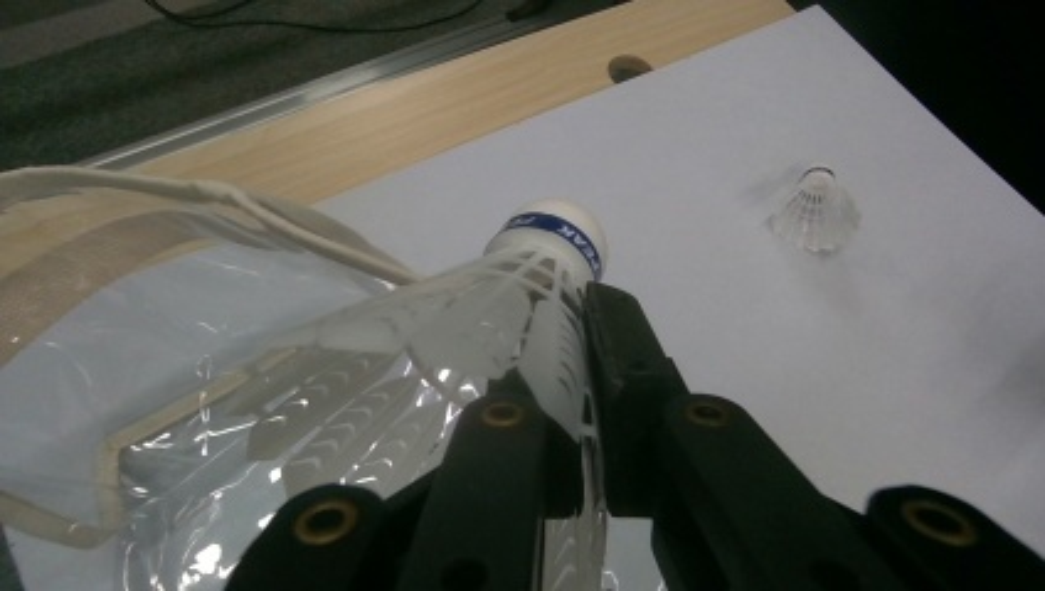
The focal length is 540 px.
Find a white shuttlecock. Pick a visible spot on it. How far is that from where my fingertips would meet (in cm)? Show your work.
Where the fingertips would meet: pixel (568, 331), depth ≈ 11.4 cm
White shuttlecock: pixel (814, 222), depth ≈ 45.3 cm
Forward = object depth − fingertip depth = 45.3 − 11.4 = 33.9 cm
Right of the fingertips ≈ 23.8 cm
Down from the fingertips ≈ -7.0 cm
Total distance = √(forward² + right² + down²) = √(33.9² + 23.8² + (-7.0)²) = 42.0 cm
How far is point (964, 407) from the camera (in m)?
0.410
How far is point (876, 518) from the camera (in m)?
0.057
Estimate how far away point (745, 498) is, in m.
0.056
